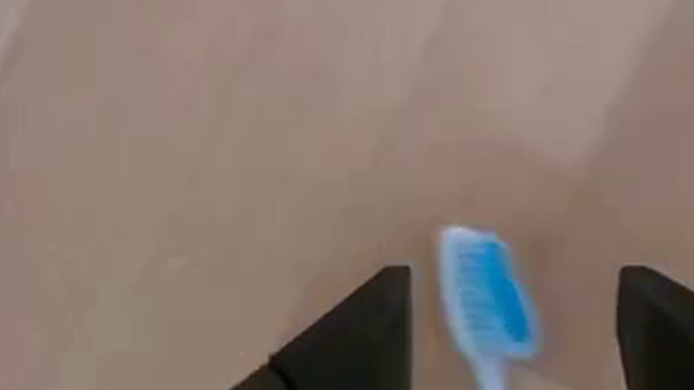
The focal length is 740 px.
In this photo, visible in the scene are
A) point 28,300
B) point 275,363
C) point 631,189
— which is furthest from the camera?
point 28,300

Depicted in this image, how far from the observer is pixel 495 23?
0.179m

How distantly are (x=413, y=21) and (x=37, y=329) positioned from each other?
0.400 ft

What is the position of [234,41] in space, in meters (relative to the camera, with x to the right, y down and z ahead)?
(-0.027, -0.039, 0.189)

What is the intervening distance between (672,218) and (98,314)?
5.73 inches

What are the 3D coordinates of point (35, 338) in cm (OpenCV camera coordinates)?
(-7.7, 3.6, 19.7)

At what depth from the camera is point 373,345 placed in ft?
0.251

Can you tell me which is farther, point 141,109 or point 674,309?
point 141,109

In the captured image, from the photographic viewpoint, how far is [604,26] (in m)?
0.175

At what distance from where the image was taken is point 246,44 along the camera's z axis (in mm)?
189

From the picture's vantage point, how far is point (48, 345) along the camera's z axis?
19.7cm

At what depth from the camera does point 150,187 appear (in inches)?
7.58

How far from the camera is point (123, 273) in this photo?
19.4 cm

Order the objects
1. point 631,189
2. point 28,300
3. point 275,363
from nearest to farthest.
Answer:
point 275,363 → point 631,189 → point 28,300

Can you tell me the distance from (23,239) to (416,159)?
100 mm

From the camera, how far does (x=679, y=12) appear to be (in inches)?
6.80

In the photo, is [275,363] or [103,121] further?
[103,121]

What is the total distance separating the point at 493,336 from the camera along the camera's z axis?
17.8 centimetres

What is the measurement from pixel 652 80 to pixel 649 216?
0.034 meters

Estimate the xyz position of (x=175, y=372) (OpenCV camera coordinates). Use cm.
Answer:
(-4.2, 4.4, 19.2)

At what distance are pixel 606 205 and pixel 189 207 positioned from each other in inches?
4.11

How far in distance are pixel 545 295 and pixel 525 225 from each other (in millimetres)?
18

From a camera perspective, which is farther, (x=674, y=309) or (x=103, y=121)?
(x=103, y=121)
